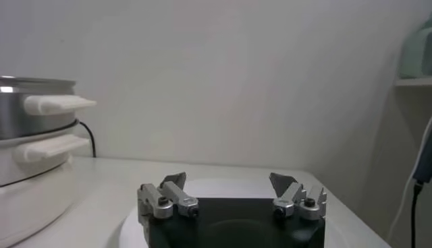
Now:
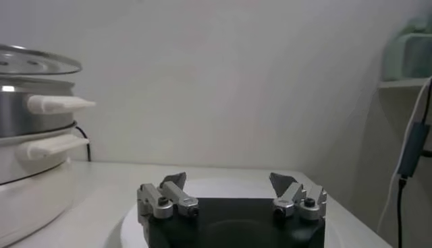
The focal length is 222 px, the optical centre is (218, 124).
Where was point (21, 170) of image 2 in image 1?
[20, 171]
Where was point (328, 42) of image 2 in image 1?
[341, 38]
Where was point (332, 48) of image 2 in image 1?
[345, 43]
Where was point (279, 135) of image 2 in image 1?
[286, 134]
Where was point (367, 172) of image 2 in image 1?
[379, 175]
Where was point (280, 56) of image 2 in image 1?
[290, 53]
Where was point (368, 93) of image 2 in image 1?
[383, 92]
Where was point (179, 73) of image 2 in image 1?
[184, 70]
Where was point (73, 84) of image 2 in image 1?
[73, 82]
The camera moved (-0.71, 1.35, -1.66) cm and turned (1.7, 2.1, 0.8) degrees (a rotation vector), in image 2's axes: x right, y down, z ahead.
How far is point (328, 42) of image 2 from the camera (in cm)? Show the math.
Match in image 1: (341, 38)
Lens distortion: small
Corrected for the turn = (341, 38) rotated by (-1.7, -2.1, -0.8) degrees = (328, 45)
Disparity in y = 45 - 42 = 3 px, too small to triangulate
Estimated depth: about 61.8 cm
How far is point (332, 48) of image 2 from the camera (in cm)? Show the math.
Match in image 1: (345, 43)
Lens distortion: small
Corrected for the turn = (345, 43) rotated by (-1.7, -2.1, -0.8) degrees = (332, 50)
Disparity in y = 50 - 48 = 2 px, too small to triangulate
Estimated depth: about 62.0 cm
